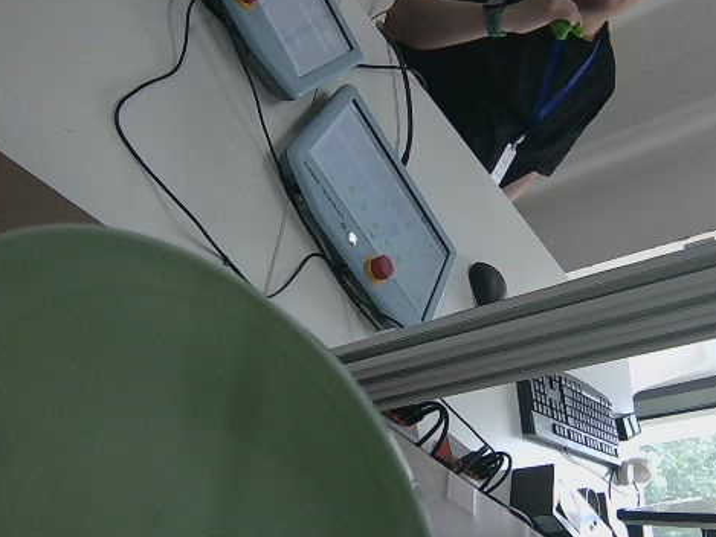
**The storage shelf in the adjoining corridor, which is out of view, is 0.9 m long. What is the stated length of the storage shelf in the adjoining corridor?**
0.9 m

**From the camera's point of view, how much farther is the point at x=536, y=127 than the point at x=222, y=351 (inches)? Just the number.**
52

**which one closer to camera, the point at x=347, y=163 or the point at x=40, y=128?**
point at x=40, y=128

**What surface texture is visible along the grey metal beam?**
Parallel lengthwise grooves

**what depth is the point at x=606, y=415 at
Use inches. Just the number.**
58

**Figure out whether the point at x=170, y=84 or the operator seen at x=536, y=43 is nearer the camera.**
point at x=170, y=84

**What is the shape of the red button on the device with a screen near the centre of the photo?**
The red button is round.

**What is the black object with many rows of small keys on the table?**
It is a computer keyboard.

